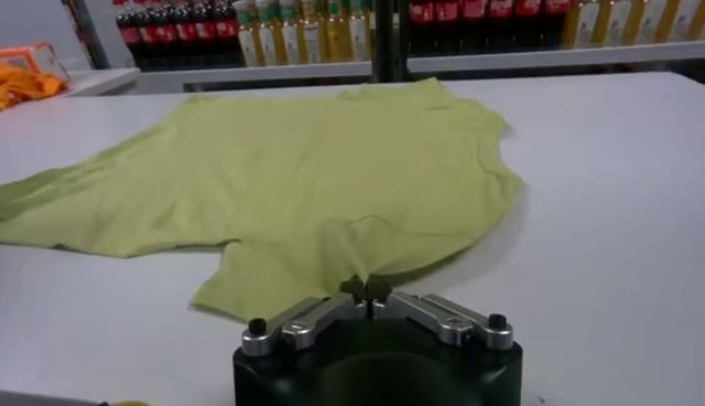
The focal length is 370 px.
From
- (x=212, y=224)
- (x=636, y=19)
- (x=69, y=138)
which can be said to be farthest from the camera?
(x=636, y=19)

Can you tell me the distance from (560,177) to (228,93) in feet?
1.934

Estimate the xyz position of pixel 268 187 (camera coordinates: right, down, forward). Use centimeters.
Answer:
(-9.2, -2.1, 38.2)

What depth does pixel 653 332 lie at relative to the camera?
0.688ft

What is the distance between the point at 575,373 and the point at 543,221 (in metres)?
0.138

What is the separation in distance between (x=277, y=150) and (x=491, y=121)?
0.275 m

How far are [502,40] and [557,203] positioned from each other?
0.892m

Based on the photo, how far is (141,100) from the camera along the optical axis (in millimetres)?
708

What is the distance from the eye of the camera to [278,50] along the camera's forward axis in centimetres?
116.0

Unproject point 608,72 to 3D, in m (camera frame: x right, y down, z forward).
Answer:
(0.801, -0.429, 1.151)

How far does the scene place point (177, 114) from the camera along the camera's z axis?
606 mm

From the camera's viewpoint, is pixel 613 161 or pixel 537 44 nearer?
pixel 613 161

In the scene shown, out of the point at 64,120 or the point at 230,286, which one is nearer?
the point at 230,286

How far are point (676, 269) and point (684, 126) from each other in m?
0.272

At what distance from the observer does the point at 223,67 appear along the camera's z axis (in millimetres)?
1213

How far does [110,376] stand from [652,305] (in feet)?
1.094

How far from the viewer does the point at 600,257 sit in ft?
0.860

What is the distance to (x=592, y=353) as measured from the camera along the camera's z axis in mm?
203

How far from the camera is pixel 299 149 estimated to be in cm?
45.4

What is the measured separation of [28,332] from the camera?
0.250 m

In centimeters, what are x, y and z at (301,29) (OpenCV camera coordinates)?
(-17.0, -54.7, 111.9)

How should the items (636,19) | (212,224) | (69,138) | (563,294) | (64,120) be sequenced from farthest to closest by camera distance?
(636,19) → (64,120) → (69,138) → (212,224) → (563,294)

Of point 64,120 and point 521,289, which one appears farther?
point 64,120
